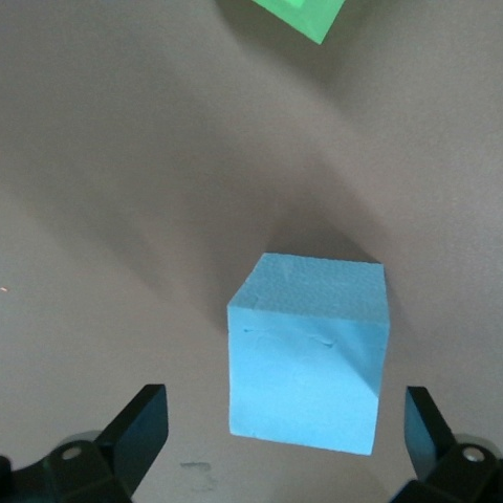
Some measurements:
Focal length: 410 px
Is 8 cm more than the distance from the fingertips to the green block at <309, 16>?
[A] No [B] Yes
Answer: A
